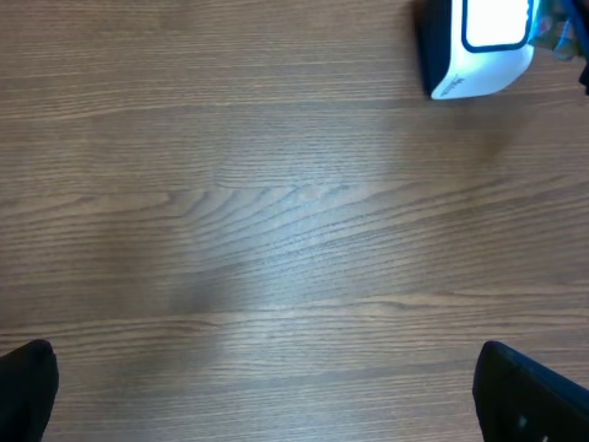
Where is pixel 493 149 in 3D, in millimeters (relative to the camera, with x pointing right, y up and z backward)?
(221, 80, -463)

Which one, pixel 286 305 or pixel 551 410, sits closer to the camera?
pixel 551 410

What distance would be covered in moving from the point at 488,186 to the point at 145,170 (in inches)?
14.58

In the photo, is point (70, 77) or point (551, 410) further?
point (70, 77)

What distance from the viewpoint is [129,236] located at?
383mm

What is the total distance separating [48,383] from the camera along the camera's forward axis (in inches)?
3.43

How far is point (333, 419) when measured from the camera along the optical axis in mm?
404

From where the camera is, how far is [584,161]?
48.2 centimetres

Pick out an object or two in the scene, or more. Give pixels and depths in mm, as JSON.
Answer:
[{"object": "scanner", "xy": [479, 44], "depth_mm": 395}]

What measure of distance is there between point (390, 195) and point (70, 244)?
33.2cm

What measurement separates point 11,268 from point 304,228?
0.29 metres

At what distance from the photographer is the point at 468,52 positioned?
39.4 centimetres

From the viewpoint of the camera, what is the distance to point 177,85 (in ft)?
1.33

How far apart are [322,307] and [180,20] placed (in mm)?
336

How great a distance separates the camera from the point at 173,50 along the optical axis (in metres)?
0.41

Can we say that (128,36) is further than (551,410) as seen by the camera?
Yes

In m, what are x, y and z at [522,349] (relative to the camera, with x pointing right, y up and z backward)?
(0.243, -0.138, -0.447)

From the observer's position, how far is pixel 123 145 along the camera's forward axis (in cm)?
39.0
